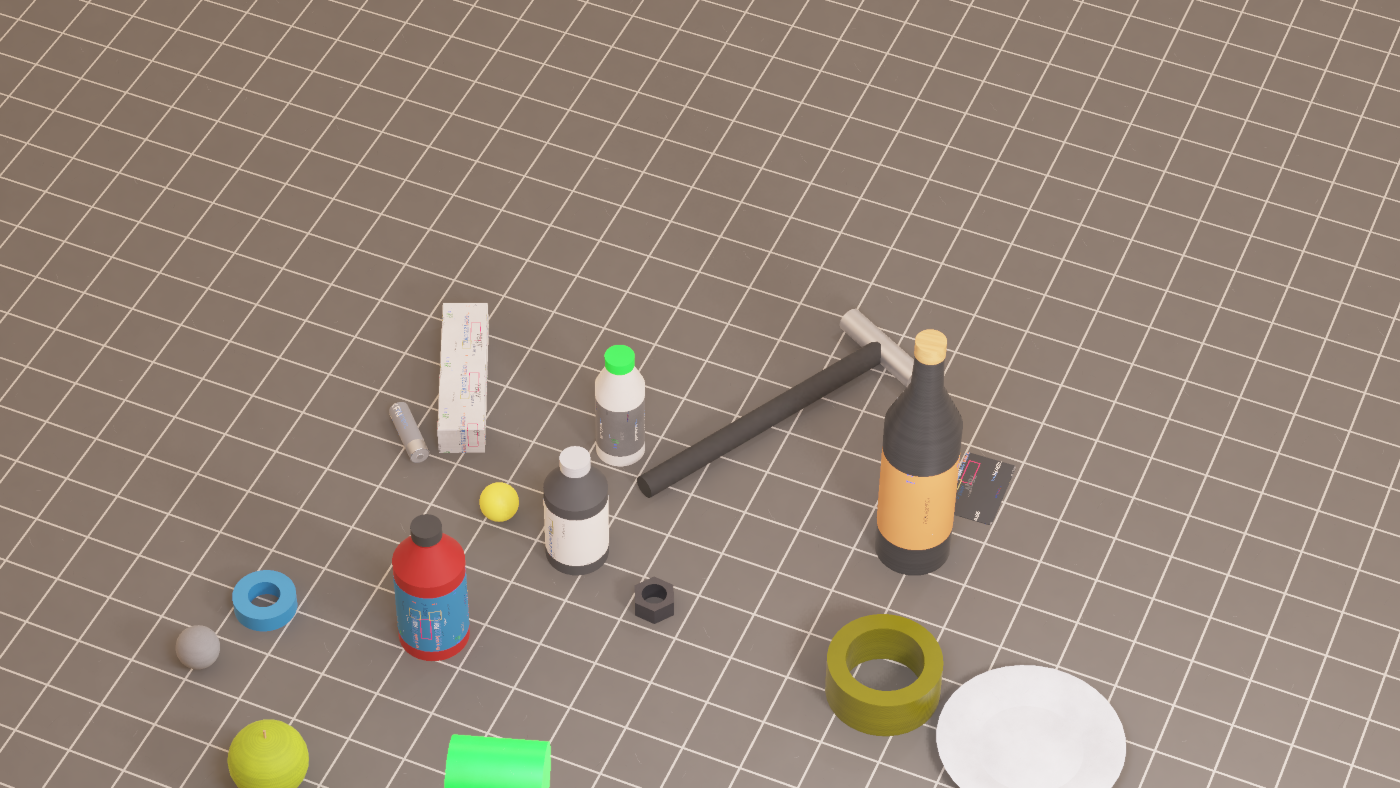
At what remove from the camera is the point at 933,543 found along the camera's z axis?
128.73 inches

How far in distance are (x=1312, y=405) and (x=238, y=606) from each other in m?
1.13

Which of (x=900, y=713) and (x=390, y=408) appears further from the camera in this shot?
(x=390, y=408)

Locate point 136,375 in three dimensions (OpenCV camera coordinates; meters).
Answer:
(-0.592, -0.019, 3.473)

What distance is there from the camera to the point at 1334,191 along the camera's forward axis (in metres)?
3.68

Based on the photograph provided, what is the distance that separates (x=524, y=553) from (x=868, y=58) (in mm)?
835

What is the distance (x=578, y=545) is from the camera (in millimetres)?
3262

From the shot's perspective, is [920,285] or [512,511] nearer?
[512,511]

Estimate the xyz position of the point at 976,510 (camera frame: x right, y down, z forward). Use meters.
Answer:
(0.281, 0.118, 3.358)

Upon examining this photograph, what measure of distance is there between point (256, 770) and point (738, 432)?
0.64m

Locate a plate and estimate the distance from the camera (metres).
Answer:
(1030, 732), 3.166 metres

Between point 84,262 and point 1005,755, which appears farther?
point 84,262

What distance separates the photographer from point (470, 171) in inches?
145.20

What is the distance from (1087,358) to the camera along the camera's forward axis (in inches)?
137.98

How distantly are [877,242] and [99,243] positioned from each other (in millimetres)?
850

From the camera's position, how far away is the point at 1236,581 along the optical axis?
330.0cm

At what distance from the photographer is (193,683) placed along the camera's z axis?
125.97 inches

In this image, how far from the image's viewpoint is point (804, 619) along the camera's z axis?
10.700 feet
